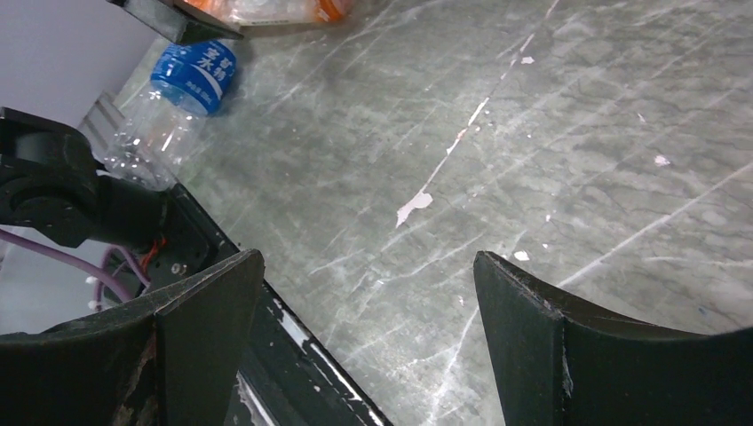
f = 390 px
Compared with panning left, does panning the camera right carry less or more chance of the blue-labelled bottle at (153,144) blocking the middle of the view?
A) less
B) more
A)
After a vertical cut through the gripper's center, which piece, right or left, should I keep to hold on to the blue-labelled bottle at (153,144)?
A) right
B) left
B)
